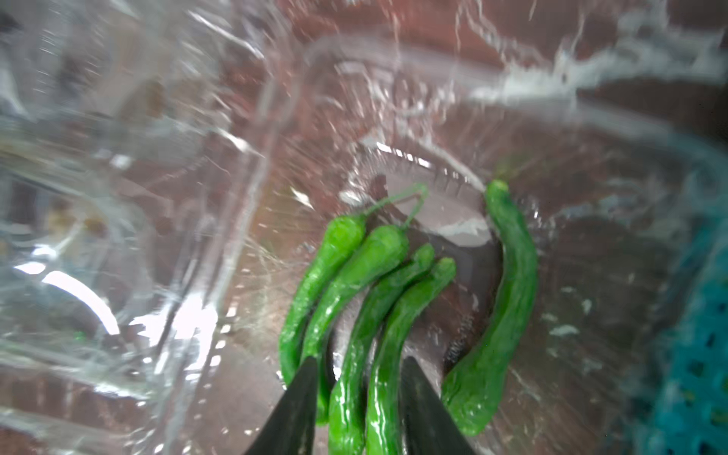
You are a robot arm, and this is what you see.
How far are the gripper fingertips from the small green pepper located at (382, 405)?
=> 0.03 m
